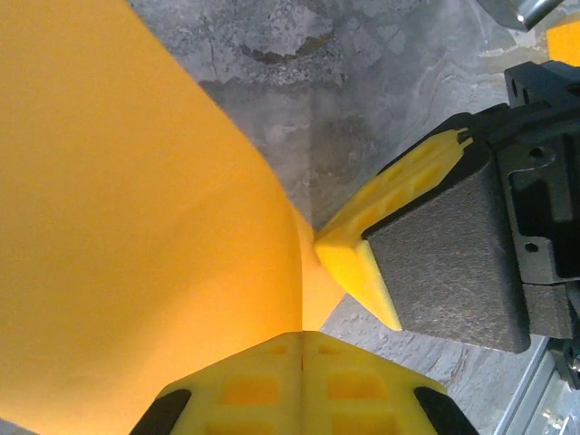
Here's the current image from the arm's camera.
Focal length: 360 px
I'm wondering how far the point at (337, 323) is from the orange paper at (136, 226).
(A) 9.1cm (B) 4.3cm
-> (A) 9.1cm
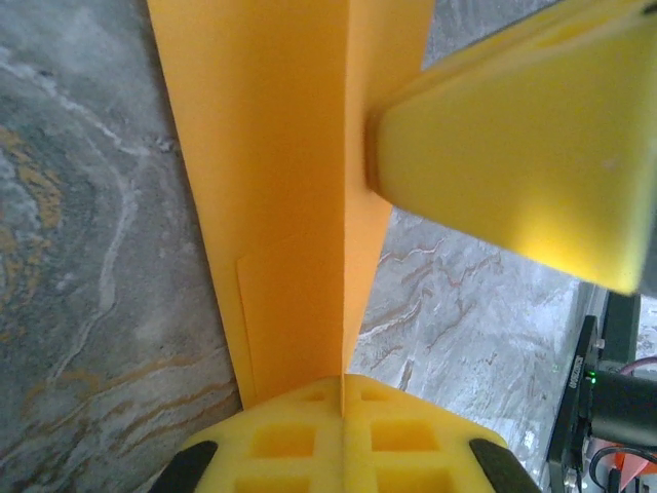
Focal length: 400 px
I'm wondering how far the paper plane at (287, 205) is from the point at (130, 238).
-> 3.0cm.
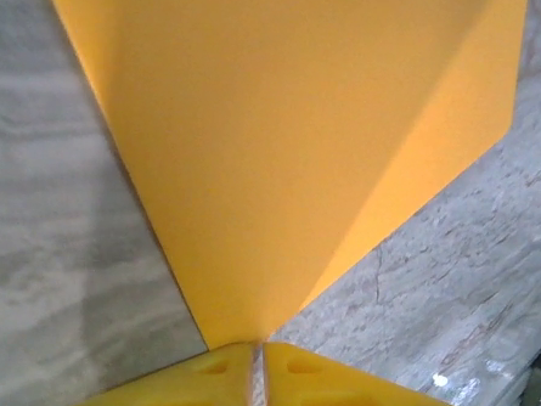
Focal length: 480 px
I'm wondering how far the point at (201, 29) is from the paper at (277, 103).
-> 1.8cm.
